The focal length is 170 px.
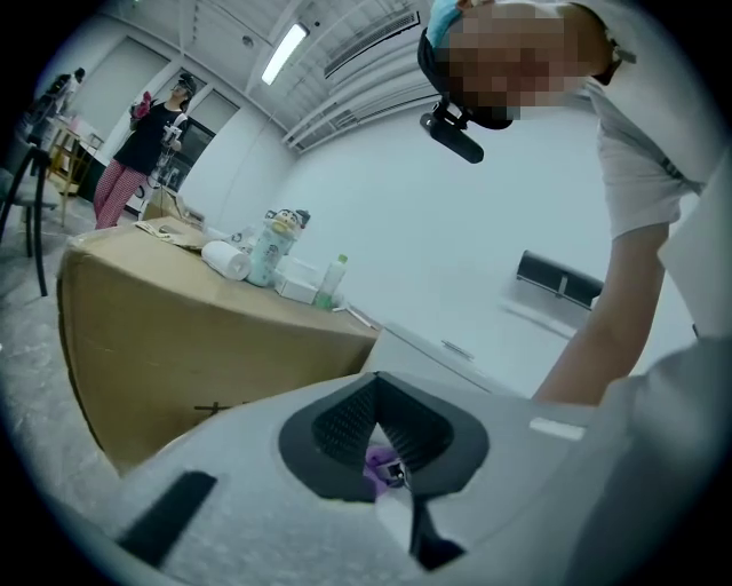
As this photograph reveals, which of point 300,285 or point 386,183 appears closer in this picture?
point 300,285

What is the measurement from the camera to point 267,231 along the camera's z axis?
0.381 meters

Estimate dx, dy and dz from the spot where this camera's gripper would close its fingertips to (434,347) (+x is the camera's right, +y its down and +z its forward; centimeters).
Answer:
(12.6, 7.6, 24.1)

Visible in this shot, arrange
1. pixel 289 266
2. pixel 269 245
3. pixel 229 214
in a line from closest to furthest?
pixel 269 245 < pixel 289 266 < pixel 229 214

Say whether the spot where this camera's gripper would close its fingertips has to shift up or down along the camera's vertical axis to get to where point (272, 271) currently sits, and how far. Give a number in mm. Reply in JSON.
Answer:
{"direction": "up", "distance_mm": 96}

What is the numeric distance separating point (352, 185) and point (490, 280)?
1.206m

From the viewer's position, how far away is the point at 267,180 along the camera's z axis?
8.624 ft

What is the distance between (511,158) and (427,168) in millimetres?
472

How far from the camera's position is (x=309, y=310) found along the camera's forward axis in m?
0.442

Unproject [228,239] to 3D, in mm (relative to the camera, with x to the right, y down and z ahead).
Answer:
(-382, -128, 371)

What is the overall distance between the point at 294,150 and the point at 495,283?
13.373ft

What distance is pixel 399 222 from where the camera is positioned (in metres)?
0.860

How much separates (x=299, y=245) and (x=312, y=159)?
1.853 m

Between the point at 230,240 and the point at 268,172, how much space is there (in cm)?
341.0

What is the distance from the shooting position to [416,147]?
1000 mm

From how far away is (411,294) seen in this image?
70.1 cm

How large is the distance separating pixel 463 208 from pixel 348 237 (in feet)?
2.218

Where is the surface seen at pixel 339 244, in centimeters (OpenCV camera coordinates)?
(-21.2, -28.2, 108.6)

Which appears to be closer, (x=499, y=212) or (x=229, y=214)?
(x=499, y=212)

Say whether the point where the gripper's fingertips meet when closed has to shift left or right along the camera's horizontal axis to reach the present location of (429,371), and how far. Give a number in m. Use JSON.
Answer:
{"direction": "right", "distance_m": 0.116}

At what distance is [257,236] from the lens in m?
0.393

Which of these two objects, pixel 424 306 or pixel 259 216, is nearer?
pixel 424 306

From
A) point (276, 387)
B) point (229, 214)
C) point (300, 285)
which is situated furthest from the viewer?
point (229, 214)

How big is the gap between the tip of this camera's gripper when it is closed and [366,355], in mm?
408

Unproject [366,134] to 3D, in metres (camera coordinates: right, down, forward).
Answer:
(-0.061, -1.707, 1.540)

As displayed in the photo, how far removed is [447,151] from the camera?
833 mm

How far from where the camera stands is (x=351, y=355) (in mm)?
439
